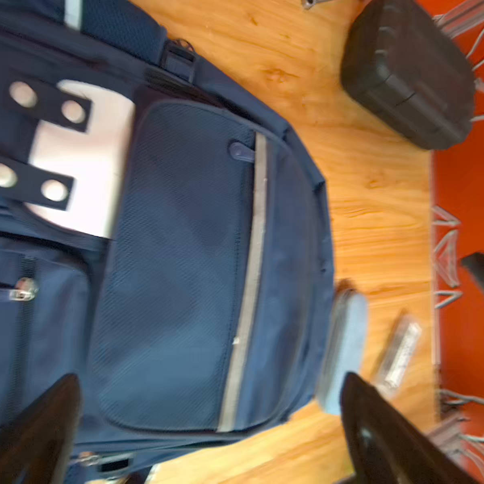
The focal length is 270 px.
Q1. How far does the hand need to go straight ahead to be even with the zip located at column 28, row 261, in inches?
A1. Roughly 4.4 in.

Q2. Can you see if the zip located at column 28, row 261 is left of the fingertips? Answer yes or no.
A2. yes

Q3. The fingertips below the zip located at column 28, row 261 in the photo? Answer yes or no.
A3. Yes.

